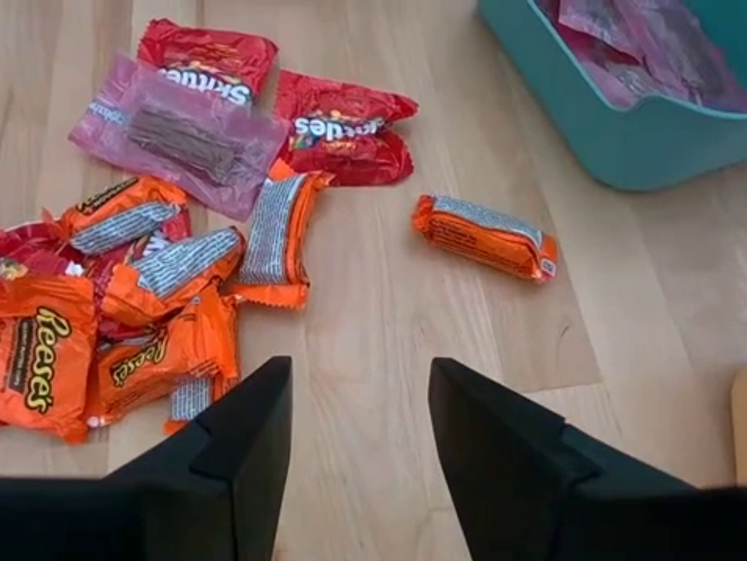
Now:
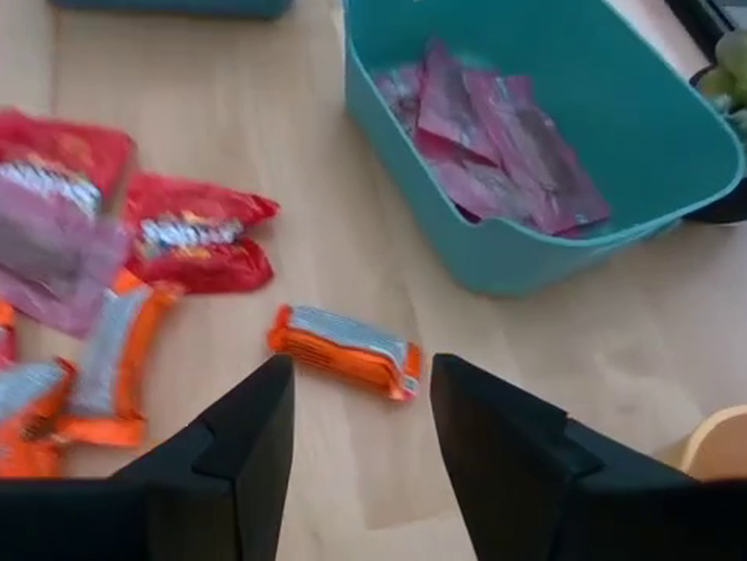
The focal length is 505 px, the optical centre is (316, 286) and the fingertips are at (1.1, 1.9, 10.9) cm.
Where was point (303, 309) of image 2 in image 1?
[444, 198]
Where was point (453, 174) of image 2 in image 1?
[595, 70]
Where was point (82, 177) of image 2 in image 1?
[234, 79]
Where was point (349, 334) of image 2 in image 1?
[491, 219]
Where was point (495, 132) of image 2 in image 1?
[637, 29]
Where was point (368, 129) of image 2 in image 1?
[500, 31]
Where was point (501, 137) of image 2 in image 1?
[644, 34]
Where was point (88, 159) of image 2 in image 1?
[238, 63]
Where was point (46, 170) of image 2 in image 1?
[202, 73]
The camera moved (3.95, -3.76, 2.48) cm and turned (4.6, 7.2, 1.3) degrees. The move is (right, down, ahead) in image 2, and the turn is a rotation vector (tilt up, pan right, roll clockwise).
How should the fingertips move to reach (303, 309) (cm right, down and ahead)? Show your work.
Match in image 1: (444, 198)
Lens distortion: small
Corrected for the turn = (444, 198) rotated by (-4.6, -7.2, -1.3) degrees = (376, 239)
Shift in x = 376 - 303 = 73 px
Pixels from centre = 376 - 316 = 60 px
Depth = (focal length * move right - pixels from centre * move ahead) / shift = (505 * 3.95 - 60 * 2.48) / 73 = (1994.75 - 148.8) / 73 = 1845.95 / 73 = 25.3 cm
Right of the camera = (x - centre x) * depth / focal length = (303 - 316) * 25.3 / 505 = -0.7 cm
Down from the camera = (y - centre y) * depth / focal length = (309 - 286) * 25.3 / 505 = 1.2 cm
From the fingertips = (right, down, depth) - fingertips = (-0.7, 1.2, 25.3) - (1.1, 1.9, 10.9) = (-1.8, -0.7, 14.4) cm
Between the fingers? no
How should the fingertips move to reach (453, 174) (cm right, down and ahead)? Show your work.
Match in image 1: (595, 70)
Lens distortion: small
Corrected for the turn = (595, 70) rotated by (-4.6, -7.2, -1.3) degrees = (506, 122)
Shift in x = 506 - 453 = 53 px
Pixels from centre = 506 - 316 = 190 px
Depth = (focal length * move right - pixels from centre * move ahead) / shift = (505 * 3.95 - 190 * 2.48) / 53 = (1994.75 - 471.2) / 53 = 1523.55 / 53 = 28.7 cm
Right of the camera = (x - centre x) * depth / focal length = (453 - 316) * 28.7 / 505 = 7.8 cm
Down from the camera = (y - centre y) * depth / focal length = (174 - 286) * 28.7 / 505 = -6.4 cm
From the fingertips = (right, down, depth) - fingertips = (7.8, -6.4, 28.7) - (1.1, 1.9, 10.9) = (6.7, -8.3, 17.8) cm
Between the fingers? no
